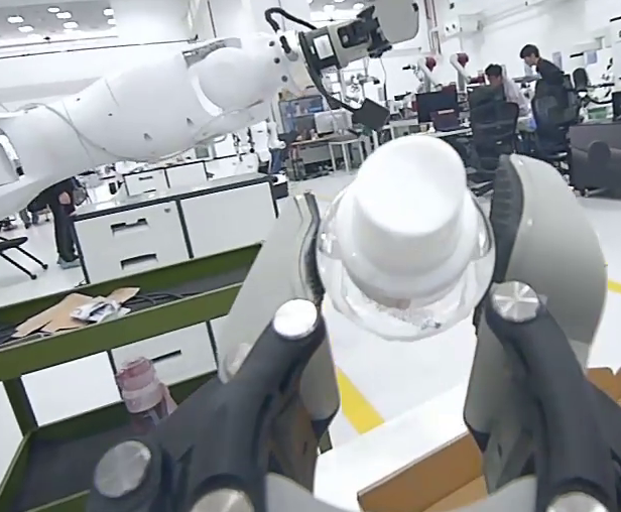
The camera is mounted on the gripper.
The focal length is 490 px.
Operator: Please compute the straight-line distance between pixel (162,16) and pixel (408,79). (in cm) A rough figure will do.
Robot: 361 cm.
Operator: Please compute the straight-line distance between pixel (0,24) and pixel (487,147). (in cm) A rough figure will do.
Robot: 637 cm.
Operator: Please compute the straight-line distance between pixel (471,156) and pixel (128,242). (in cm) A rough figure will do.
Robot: 319 cm.
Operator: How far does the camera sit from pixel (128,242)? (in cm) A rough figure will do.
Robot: 191 cm.
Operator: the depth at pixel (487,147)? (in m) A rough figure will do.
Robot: 4.01 m.
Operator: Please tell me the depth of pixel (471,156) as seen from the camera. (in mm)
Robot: 4192 mm.
